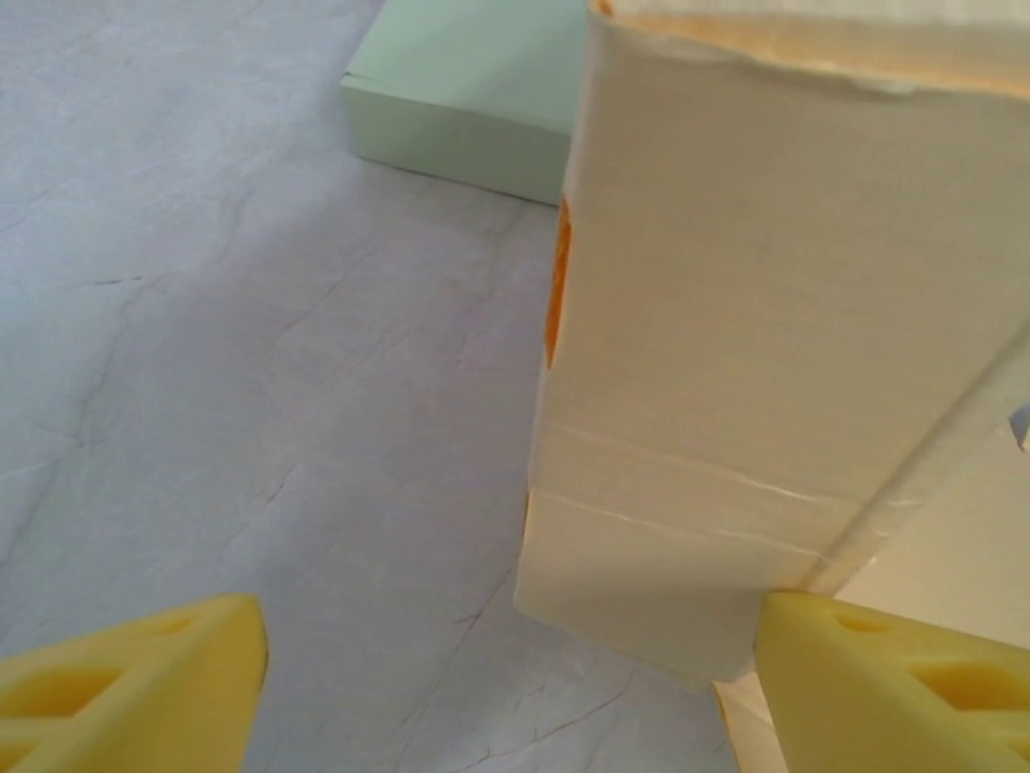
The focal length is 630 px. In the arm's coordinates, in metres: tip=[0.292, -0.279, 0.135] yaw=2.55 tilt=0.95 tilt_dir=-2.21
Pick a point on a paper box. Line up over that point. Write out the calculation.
Paper box: at (789, 330)
Spot straight below the gripper: (486, 678)
Gap right in the image ≈ 0.025 m
Gap up in the image ≈ 0.023 m
Image right, in the arm's axes = (cos(yaw), sin(yaw)) = (cos(2.55), sin(2.55)) = (-0.830, 0.558)
Image up, in the arm's axes = (-sin(yaw), cos(yaw)) = (-0.558, -0.830)
Move = gap right × image right + gap up × image up = 0.025 × (-0.830, 0.558) + 0.023 × (-0.558, -0.830) = (-0.034, -0.005) m
Goal = tip + move = (0.292, -0.279) + (-0.034, -0.005) = (0.258, -0.284) m
Distance to move = √((-0.034)² + (-0.005)²) = 0.034 m
Lined up to begin with (within 0.02 m)? 0.034 ≥ 0.02, so no
